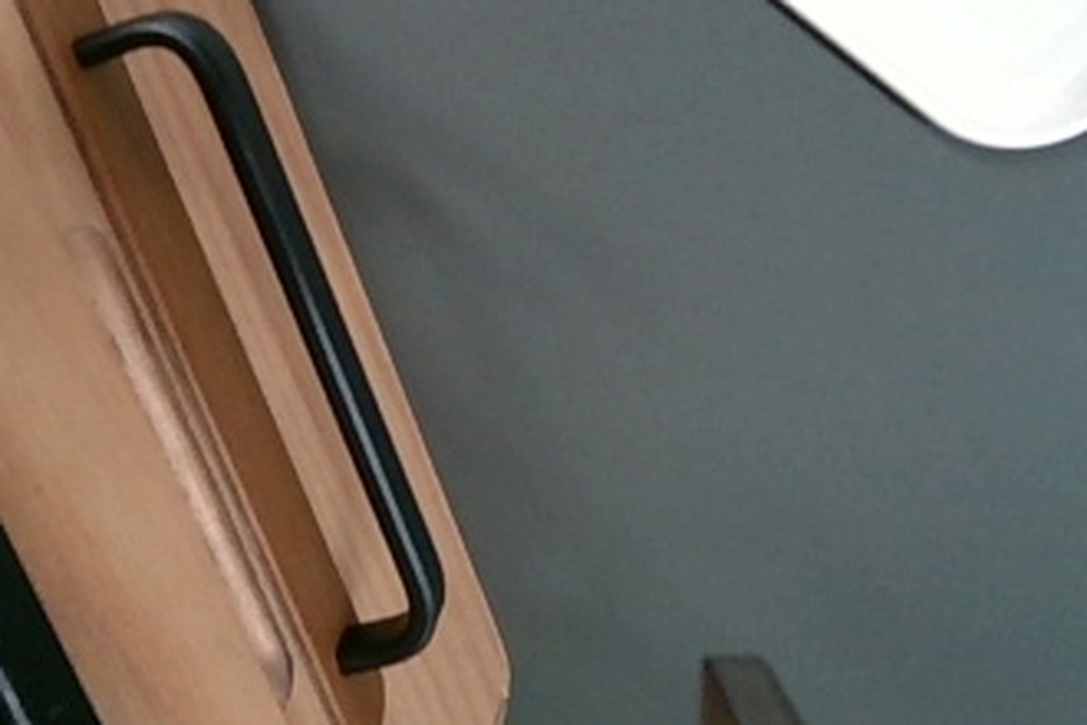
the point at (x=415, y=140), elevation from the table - 0 centimeters
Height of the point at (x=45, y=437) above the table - 20 centimeters
